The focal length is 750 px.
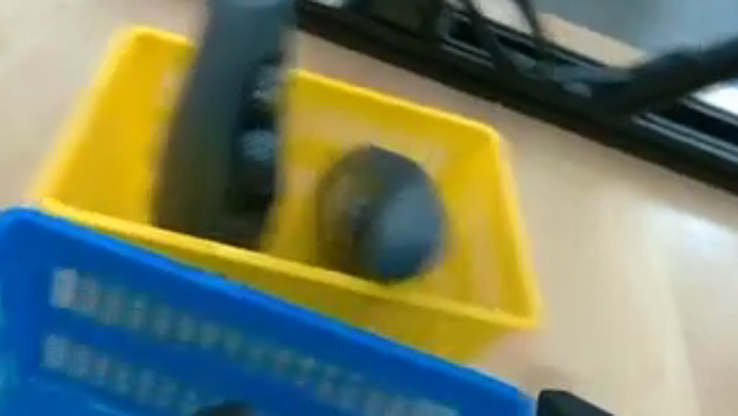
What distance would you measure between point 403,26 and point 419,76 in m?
0.03

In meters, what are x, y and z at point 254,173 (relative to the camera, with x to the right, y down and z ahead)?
(-0.036, -0.010, 0.234)

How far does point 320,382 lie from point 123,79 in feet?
0.43

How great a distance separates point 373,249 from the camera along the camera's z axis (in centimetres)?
20.9

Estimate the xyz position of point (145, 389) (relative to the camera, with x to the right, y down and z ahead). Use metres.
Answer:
(-0.067, 0.054, 0.214)

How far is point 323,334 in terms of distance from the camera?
0.20 metres

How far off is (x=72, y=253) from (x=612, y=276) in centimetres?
25.9

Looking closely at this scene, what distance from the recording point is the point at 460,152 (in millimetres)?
305

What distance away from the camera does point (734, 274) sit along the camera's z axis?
0.40 m

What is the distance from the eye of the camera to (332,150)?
30.3cm

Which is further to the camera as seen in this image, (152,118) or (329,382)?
(152,118)

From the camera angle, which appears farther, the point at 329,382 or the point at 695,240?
the point at 695,240

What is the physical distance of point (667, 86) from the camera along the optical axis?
446 millimetres

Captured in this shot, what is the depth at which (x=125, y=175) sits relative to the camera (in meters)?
0.27

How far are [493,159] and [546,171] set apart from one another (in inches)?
5.27

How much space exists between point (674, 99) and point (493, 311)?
0.915ft

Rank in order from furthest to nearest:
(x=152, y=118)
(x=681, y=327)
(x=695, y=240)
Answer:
1. (x=695, y=240)
2. (x=681, y=327)
3. (x=152, y=118)

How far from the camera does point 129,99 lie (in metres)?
0.27

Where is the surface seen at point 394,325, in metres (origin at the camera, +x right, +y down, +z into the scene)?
(0.007, 0.035, 0.223)

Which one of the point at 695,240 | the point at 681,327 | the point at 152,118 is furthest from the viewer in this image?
the point at 695,240

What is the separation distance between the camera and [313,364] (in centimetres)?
20.4

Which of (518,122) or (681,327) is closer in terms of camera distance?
(681,327)

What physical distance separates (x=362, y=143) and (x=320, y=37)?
168 mm
